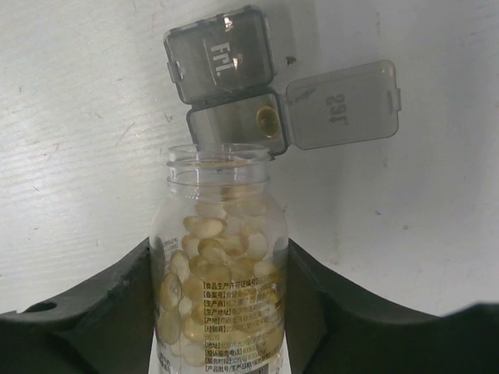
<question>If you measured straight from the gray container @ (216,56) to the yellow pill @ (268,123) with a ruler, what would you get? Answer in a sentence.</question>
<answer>That's roughly 32 mm.</answer>
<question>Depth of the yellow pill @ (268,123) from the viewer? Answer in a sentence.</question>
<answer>Its depth is about 134 mm.</answer>
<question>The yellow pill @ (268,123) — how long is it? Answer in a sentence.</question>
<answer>It measures roughly 12 mm.</answer>
